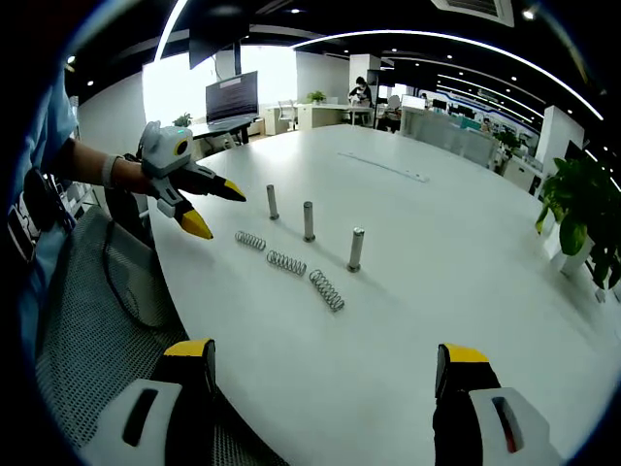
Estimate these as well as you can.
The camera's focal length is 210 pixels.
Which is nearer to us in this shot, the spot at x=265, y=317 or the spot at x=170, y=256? The spot at x=265, y=317.
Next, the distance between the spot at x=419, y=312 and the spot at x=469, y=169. 0.759 m.
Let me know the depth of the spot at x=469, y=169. 0.630 m.
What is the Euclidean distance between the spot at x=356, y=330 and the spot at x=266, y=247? 0.167 m.
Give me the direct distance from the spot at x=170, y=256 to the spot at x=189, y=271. 0.064 m.
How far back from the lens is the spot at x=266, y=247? 0.283 m.
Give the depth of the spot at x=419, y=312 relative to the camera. 0.203 m.
